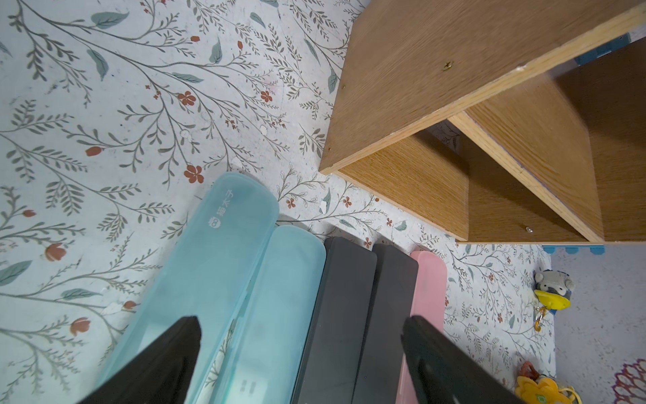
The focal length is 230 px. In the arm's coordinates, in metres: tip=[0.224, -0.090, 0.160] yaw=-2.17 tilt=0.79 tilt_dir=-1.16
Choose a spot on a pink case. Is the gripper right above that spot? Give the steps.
Pink case: at (429, 296)
Spot straight below the gripper: (236, 280)
Gap right in the picture ≈ 0.293 m
Gap up in the picture ≈ -0.044 m
Picture right, in the arm's axes = (cos(yaw), sin(yaw)) = (cos(-2.17), sin(-2.17)) = (-0.564, -0.826)
Picture up, in the arm's axes = (-sin(yaw), cos(yaw)) = (0.826, -0.564)
Move = gap right · picture right + gap up · picture up = 0.293 · (-0.564, -0.826) + (-0.044) · (0.826, -0.564) = (-0.202, -0.217) m
Target = tip + move = (0.224, -0.090) + (-0.202, -0.217) = (0.022, -0.307) m
Distance to move = √((-0.202)² + (-0.217)²) = 0.296 m
Lined up (within 0.02 m)? 0.296 ≥ 0.02, so no
